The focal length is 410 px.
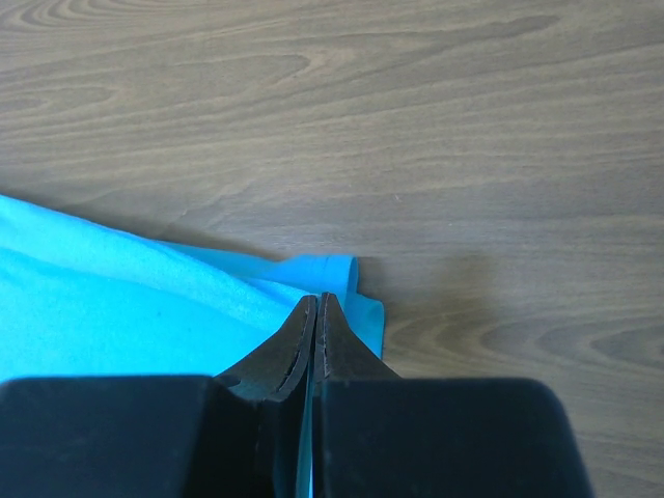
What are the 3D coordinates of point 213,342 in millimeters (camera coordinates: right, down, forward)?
(-71, 53, 240)

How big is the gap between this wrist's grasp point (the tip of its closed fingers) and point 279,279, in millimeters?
88

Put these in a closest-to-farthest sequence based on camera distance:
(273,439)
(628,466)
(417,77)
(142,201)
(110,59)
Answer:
(273,439) < (628,466) < (417,77) < (142,201) < (110,59)

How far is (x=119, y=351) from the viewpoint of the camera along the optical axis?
0.262m

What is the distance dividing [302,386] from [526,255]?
16.6 centimetres

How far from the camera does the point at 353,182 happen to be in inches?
9.14

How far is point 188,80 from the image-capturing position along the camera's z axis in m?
0.274

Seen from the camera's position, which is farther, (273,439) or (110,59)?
(110,59)

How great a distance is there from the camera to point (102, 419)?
3.2cm

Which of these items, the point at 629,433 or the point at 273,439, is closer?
the point at 273,439

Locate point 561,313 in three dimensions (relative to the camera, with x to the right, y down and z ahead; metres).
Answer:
(0.109, 0.030, 0.195)

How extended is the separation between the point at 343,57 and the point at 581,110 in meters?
0.131

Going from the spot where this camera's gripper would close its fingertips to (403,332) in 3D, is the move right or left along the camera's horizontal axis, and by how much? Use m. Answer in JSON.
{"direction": "right", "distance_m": 0.042}

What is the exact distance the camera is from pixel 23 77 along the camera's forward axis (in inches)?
12.77

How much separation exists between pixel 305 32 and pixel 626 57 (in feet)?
0.567

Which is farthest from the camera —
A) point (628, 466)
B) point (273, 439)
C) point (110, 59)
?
point (110, 59)

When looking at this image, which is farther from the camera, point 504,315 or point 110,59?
point 110,59

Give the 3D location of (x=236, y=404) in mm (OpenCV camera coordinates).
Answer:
(-10, 15, 41)

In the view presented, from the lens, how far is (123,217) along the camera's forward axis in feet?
0.917

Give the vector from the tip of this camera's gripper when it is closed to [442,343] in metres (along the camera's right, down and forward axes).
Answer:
(0.061, 0.028, 0.061)

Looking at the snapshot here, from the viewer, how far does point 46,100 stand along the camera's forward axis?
1.030 ft

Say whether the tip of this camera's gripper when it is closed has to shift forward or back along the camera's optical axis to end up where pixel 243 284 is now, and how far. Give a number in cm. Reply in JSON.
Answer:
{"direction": "forward", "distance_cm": 8.1}

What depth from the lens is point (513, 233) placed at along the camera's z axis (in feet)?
0.671

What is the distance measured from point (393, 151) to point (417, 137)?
0.59 inches

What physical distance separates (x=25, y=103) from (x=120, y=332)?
20.9 cm

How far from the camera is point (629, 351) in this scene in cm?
18.5

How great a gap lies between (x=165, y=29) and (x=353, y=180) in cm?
18.1
